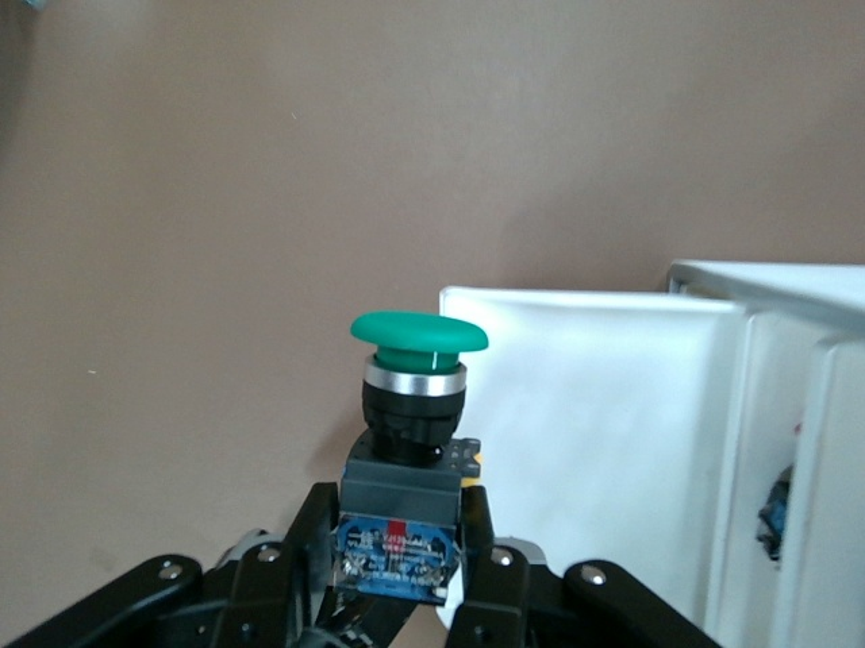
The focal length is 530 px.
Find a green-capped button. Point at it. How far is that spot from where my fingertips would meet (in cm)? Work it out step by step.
Where the fingertips would meet: at (401, 516), depth ≈ 16.4 cm
Green-capped button: at (419, 343), depth ≈ 14.2 cm
Ahead = object depth - fingertip depth = 14.2 - 16.4 = -2.2 cm
Right of the fingertips ≈ 0.6 cm
Down from the fingertips ≈ -5.5 cm
Distance = √(ahead² + right² + down²) = √((-2.2)² + 0.6² + (-5.5)²) = 6.0 cm
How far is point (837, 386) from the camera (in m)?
0.27
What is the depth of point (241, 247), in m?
0.48
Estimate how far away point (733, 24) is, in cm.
37.9
